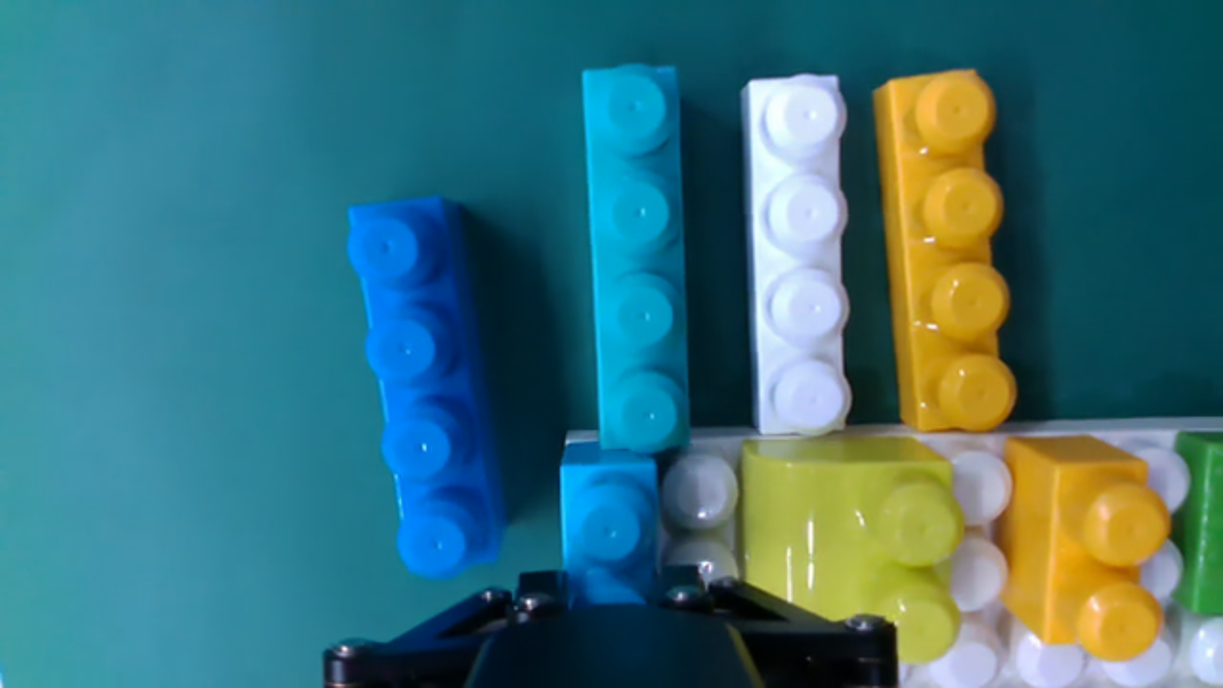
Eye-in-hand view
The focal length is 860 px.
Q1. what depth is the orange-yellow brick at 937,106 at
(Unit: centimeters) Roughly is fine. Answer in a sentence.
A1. The orange-yellow brick at 937,106 appears at a camera distance of 29 cm.

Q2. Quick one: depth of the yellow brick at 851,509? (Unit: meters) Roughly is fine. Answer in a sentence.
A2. The yellow brick at 851,509 lies at roughly 0.27 m from the camera.

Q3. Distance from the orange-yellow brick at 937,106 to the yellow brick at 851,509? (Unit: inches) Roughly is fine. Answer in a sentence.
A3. The straight-line distance between the yellow brick at 851,509 and the orange-yellow brick at 937,106 is 5 in.

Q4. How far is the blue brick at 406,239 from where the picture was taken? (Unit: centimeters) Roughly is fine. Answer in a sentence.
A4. The blue brick at 406,239 has a depth from the camera of 27 cm.

